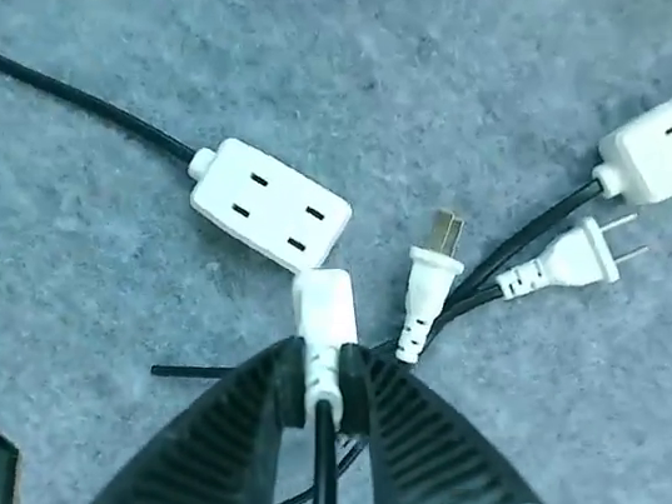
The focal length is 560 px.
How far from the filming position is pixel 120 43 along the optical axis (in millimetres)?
207

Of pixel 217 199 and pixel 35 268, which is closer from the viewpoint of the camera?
pixel 217 199

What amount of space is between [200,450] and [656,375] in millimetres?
174

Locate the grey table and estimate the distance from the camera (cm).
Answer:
[99, 262], 20.9 cm

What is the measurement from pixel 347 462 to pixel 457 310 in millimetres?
68

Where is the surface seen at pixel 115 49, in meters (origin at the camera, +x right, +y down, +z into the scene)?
(-0.079, -0.073, 0.208)

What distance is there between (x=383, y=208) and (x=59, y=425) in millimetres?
142

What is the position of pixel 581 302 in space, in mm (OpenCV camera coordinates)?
(88, 18, 199)

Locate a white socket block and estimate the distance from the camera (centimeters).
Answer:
(273, 205), 18.7 centimeters

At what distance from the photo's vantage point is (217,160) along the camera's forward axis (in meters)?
0.188

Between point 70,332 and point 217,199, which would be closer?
point 217,199

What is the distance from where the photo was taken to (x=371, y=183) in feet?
0.665

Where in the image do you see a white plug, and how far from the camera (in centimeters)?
(323,304), 13.8 centimeters

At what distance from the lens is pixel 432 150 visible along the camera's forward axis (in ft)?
0.661

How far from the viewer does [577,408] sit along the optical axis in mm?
201

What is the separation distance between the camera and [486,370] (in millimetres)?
202

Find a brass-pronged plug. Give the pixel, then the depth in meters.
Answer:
[431,278], 0.183 meters

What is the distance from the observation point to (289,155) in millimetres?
205

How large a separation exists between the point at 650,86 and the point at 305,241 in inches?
5.30

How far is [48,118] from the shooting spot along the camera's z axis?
0.209 metres
